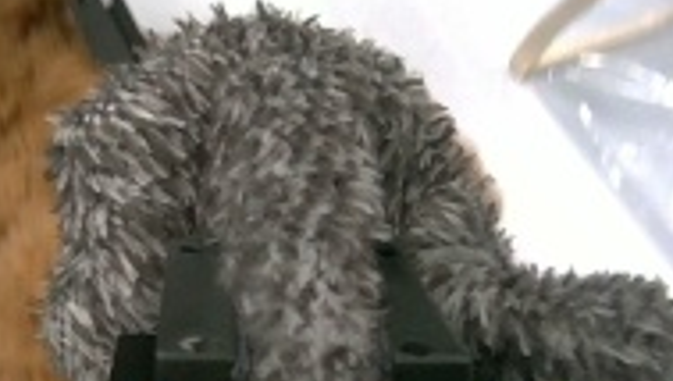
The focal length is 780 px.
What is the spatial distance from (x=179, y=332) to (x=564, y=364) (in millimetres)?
44

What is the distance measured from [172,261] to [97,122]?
0.04 meters

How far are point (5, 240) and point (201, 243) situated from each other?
100 millimetres

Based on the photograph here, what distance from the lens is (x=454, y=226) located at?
0.11 meters

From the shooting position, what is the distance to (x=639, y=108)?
357 mm

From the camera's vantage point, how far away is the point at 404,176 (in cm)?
11.4

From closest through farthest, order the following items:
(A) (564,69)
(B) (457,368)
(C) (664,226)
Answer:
1. (B) (457,368)
2. (C) (664,226)
3. (A) (564,69)

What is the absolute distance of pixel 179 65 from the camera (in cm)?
12.8

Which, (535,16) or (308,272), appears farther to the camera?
(535,16)

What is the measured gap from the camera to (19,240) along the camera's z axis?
169 mm

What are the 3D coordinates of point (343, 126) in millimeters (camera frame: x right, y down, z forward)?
(1, -8, 102)

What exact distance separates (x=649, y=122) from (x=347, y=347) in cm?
30.8

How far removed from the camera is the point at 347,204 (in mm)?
91

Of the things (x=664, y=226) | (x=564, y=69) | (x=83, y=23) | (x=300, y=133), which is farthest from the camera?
(x=564, y=69)

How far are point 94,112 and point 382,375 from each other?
0.221ft

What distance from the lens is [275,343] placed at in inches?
2.96

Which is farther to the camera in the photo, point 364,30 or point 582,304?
point 364,30

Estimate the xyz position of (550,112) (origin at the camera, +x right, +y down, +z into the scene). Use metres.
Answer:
(0.090, -0.033, 0.356)

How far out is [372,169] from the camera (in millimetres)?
98

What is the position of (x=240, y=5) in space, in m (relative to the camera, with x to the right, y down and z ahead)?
(-0.050, -0.095, 0.401)

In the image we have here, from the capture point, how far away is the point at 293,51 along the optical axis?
0.13m

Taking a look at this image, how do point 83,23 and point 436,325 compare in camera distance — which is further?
point 83,23

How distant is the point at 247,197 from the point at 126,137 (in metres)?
0.03
